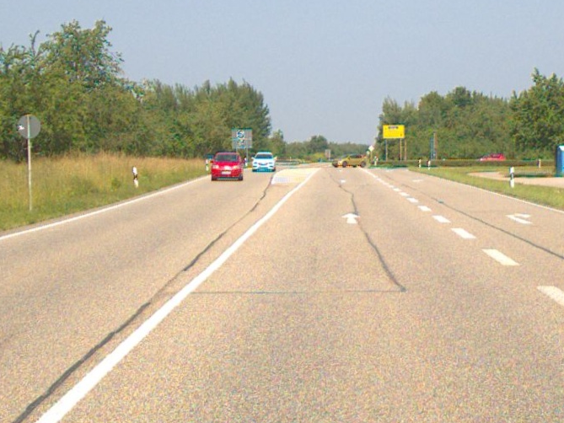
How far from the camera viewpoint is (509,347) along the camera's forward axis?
1110cm

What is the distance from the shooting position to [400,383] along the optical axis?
9.37 metres

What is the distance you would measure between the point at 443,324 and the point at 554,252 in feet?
31.1

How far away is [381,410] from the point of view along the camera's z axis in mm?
8394

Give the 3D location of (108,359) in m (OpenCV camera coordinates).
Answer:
(-1.32, 1.08, 10.58)

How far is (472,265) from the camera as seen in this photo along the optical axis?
19195mm

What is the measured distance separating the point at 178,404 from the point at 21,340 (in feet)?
11.5

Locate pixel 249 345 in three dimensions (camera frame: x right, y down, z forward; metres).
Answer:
(-0.27, 1.06, 11.46)

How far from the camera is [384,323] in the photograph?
41.7ft

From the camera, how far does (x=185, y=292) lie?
1579 cm

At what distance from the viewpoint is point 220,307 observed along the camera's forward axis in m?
14.2

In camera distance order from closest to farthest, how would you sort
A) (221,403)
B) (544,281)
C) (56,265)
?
(221,403) → (544,281) → (56,265)

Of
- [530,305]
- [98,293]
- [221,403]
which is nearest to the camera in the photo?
[221,403]

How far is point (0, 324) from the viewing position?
13.0 metres

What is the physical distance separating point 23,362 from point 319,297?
508 centimetres

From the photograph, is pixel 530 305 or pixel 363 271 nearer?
pixel 530 305

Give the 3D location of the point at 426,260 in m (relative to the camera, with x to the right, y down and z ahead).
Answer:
(2.17, 0.70, 20.48)

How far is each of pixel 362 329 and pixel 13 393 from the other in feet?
13.3

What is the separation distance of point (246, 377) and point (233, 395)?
631 millimetres

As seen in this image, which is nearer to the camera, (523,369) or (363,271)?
(523,369)

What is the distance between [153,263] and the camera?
20.0m

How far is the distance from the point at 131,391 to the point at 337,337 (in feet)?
9.51

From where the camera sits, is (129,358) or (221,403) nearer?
(221,403)
